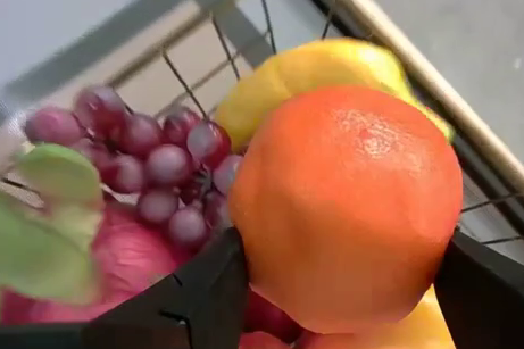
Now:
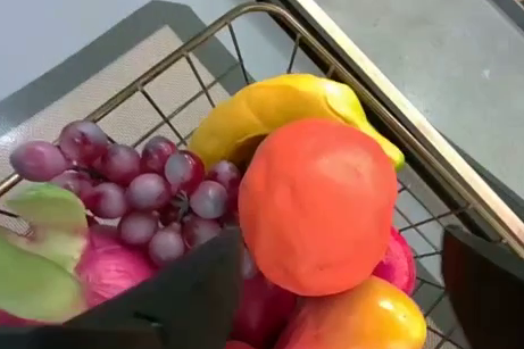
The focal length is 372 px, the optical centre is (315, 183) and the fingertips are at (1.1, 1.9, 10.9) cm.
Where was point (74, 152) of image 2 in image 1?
[89, 120]
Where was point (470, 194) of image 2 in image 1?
[512, 184]
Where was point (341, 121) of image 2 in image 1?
[382, 89]
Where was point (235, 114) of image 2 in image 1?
[264, 83]
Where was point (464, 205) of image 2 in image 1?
[504, 194]
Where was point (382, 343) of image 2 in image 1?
[419, 343]
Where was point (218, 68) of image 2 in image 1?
[245, 38]
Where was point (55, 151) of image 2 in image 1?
[69, 118]
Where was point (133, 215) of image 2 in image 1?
[152, 191]
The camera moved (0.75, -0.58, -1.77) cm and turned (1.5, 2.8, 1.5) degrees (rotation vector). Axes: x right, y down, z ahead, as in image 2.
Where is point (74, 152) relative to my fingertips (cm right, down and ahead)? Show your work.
In image 1: (89, 120)
Lens distortion: small
Corrected for the turn = (89, 120) rotated by (-1.5, -2.8, -1.5) degrees = (63, 134)
Parallax in y = 134 - 152 = -18 px
Pixels from centre = 134 - 183 = -49 px
Depth = (focal length * move down - pixels from centre * move ahead) / parallax = (372 * (-0.58) - (-49) * (-1.77)) / (-18) = (-215.76 - 86.73) / (-18) = -302.49 / (-18) = 16.8 cm
Right of the camera = (x - centre x) * depth / focal length = (74 - 315) * 16.8 / 372 = -10.9 cm
Down from the camera = (y - centre y) * depth / focal length = (152 - 183) * 16.8 / 372 = -1.4 cm
From the fingertips = (right, down, depth) - fingertips = (-10.9, -1.4, 16.8) - (1.1, 1.9, 10.9) = (-12.0, -3.3, 5.9) cm
Would the fingertips close on that exact spot? no
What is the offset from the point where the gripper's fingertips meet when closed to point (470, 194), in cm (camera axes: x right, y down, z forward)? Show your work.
In image 1: (512, 184)
Lens distortion: small
Corrected for the turn = (512, 184) rotated by (-1.5, -2.8, -1.5) degrees = (489, 189)
Parallax in x = 489 - 470 = 19 px
Pixels from centre = 489 - 315 = 174 px
Depth = (focal length * move right - pixels from centre * move ahead) / parallax = (372 * 0.75 - 174 * (-1.77)) / 19 = (279 - (-307.98)) / 19 = 586.98 / 19 = 30.9 cm
Right of the camera = (x - centre x) * depth / focal length = (470 - 315) * 30.9 / 372 = 12.9 cm
Down from the camera = (y - centre y) * depth / focal length = (194 - 183) * 30.9 / 372 = 0.9 cm
From the fingertips = (right, down, depth) - fingertips = (12.9, 0.9, 30.9) - (1.1, 1.9, 10.9) = (11.8, -1.0, 20.0) cm
Would the fingertips close on that exact spot? no
